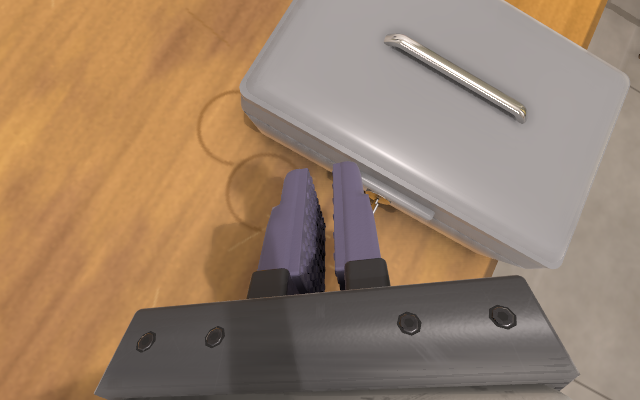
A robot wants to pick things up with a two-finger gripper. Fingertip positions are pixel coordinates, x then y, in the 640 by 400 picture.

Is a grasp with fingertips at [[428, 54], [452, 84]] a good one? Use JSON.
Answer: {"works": false, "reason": "too_narrow"}

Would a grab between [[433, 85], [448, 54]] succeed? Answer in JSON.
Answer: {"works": true}

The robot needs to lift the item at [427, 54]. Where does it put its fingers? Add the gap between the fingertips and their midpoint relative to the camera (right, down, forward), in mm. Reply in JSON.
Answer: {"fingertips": [[447, 97], [465, 60]], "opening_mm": 30, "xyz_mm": [92, -81, 190]}

